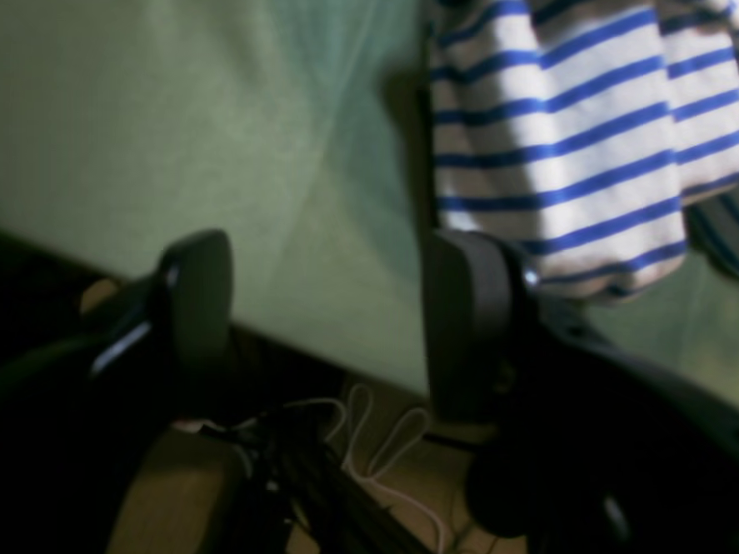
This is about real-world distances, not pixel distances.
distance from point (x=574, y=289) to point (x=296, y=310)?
0.122 metres
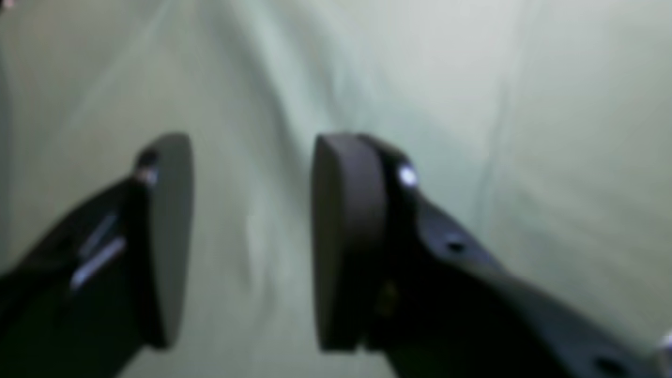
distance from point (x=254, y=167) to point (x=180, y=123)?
0.055 metres
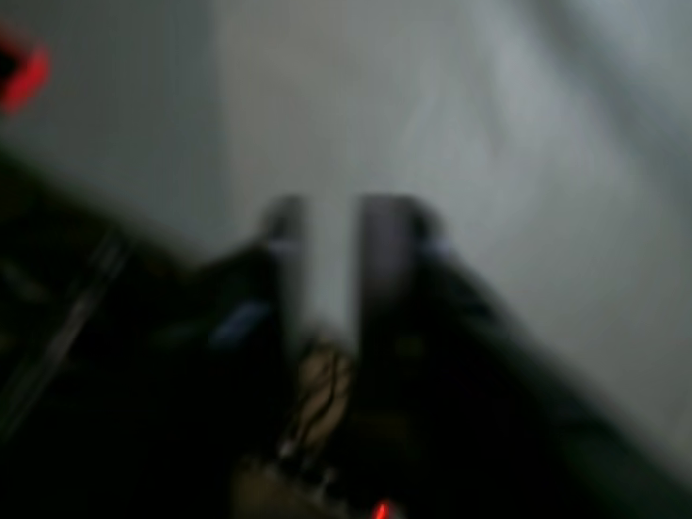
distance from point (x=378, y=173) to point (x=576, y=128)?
0.092 metres
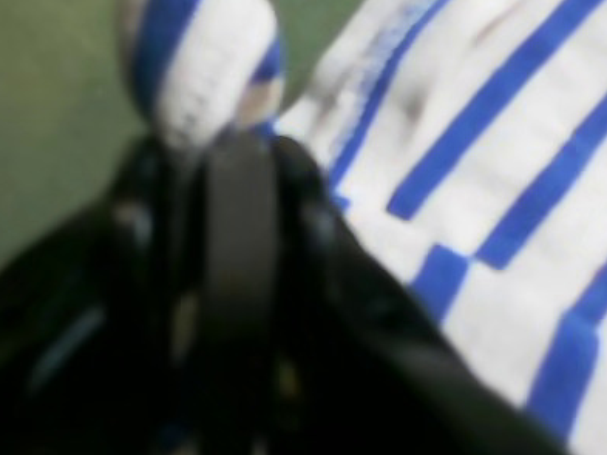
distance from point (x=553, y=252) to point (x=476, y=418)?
0.100 metres
